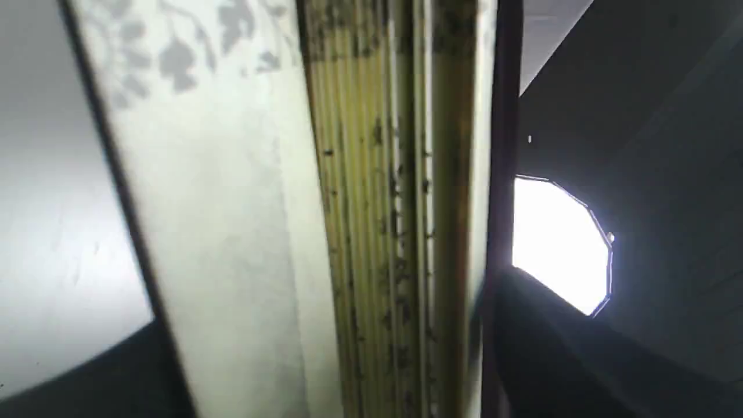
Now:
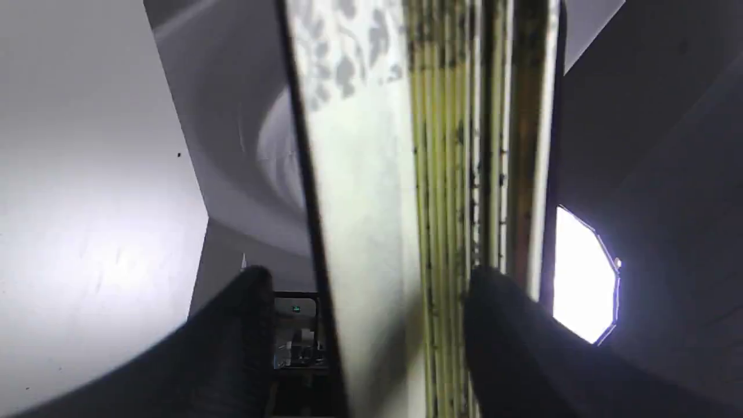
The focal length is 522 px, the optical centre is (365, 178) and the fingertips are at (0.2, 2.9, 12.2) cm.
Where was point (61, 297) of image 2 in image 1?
[35, 293]
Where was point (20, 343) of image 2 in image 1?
out of view
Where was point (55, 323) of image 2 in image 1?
[26, 320]
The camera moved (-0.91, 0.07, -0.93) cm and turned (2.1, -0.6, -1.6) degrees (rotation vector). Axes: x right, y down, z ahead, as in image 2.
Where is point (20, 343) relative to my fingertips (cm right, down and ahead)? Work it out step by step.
Match in image 1: out of view, so can't triangulate
Depth by eye ~ 27.1 cm
Right of the camera = (x - centre x) * depth / focal length = (20 - 365) * 27.1 / 522 = -17.9 cm
Down from the camera = (y - centre y) * depth / focal length = (343 - 178) * 27.1 / 522 = 8.6 cm
From the fingertips = (right, down, depth) - fingertips = (-17.9, 8.6, 27.1) - (0.2, 2.9, 12.2) = (-18.1, 5.7, 14.9) cm
Would closing now pinch that exact spot? no
